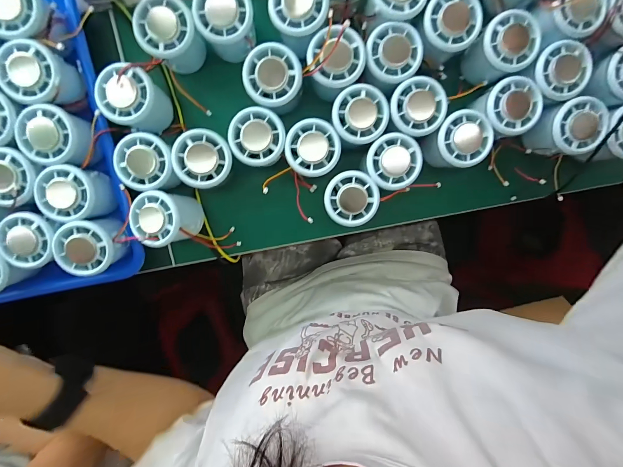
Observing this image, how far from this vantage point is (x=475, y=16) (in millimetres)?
305

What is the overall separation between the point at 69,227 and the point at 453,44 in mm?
430

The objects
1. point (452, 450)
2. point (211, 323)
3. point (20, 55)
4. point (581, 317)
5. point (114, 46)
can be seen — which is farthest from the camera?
point (211, 323)

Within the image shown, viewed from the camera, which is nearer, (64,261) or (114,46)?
(64,261)

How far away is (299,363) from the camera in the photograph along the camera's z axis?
1.038 ft

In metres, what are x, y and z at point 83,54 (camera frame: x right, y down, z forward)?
(-0.236, -0.185, 0.318)

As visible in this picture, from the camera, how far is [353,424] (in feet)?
0.758

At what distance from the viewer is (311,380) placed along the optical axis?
0.298 metres

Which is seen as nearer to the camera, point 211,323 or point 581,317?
point 581,317

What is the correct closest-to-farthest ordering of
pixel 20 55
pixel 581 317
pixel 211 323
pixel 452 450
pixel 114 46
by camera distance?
1. pixel 452 450
2. pixel 581 317
3. pixel 20 55
4. pixel 114 46
5. pixel 211 323

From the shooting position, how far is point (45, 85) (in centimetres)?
29.8

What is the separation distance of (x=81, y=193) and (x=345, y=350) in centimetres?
31.9

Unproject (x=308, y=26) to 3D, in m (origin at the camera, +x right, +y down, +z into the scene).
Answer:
(-0.003, -0.202, 0.300)

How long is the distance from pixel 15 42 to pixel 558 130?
539mm

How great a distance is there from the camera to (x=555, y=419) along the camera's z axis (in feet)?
0.585

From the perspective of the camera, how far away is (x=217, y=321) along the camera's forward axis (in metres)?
0.862

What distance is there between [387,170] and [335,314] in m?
0.212

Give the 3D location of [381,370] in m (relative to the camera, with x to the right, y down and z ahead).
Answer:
(0.063, 0.124, 0.279)

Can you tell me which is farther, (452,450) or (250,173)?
(250,173)

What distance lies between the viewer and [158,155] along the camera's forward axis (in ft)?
1.033

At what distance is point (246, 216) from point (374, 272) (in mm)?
238

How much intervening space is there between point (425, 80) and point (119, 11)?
340 millimetres

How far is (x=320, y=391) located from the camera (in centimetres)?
28.5
